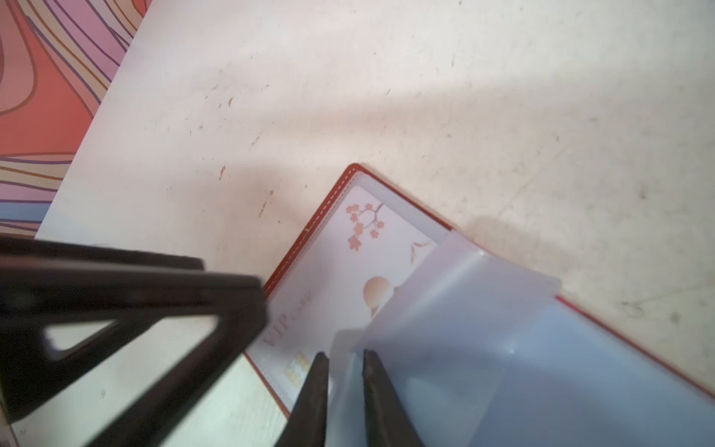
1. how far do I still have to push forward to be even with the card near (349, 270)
1.1 in forward.
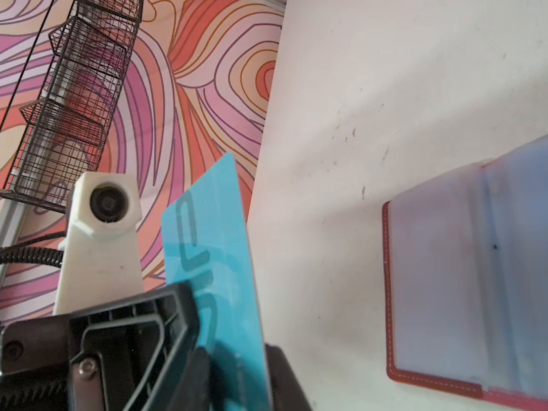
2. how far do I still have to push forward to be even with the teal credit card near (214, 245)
0.7 in forward.
